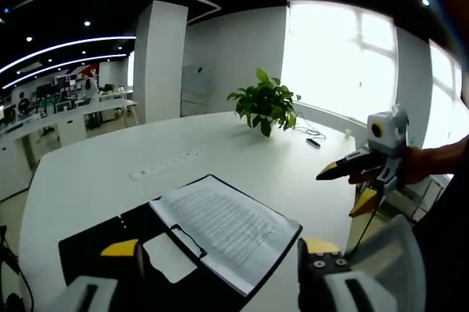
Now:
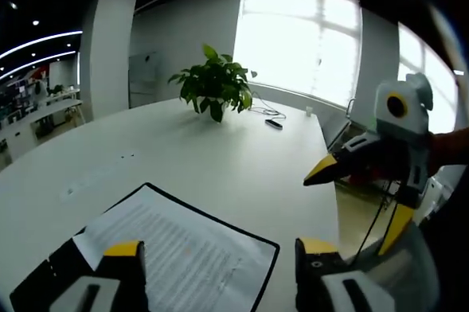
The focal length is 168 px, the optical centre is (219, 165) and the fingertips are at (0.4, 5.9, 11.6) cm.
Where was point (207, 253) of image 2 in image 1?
[253, 220]
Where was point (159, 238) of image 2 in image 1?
[221, 207]
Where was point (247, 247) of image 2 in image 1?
[279, 221]
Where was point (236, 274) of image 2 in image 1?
[271, 235]
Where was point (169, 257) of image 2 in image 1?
[227, 219]
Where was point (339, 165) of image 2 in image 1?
[339, 168]
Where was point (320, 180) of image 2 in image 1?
[327, 177]
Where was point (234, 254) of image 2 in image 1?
[270, 223]
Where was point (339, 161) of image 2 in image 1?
[339, 166]
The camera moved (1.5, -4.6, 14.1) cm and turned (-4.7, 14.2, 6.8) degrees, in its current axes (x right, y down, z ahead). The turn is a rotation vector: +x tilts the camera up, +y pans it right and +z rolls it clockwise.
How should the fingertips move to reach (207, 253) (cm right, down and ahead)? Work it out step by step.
Match in image 1: (253, 220)
Lens distortion: too large to triangulate
Estimated depth ≈ 23.2 cm
Right of the camera ≈ -1.9 cm
Down from the camera ≈ 13.5 cm
Offset = (right, down, depth) - fingertips = (-1.9, 13.5, 23.2) - (0.4, 5.9, 11.6) = (-2.3, 7.6, 11.6) cm
Would closing now pinch that exact spot? no
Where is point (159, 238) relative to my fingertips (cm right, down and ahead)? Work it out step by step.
Match in image 1: (221, 207)
Lens distortion: too large to triangulate
Estimated depth ≈ 24.5 cm
Right of the camera ≈ -9.9 cm
Down from the camera ≈ 12.0 cm
Offset = (right, down, depth) - fingertips = (-9.9, 12.0, 24.5) - (0.4, 5.9, 11.6) = (-10.3, 6.1, 12.9) cm
Would closing now pinch that exact spot? no
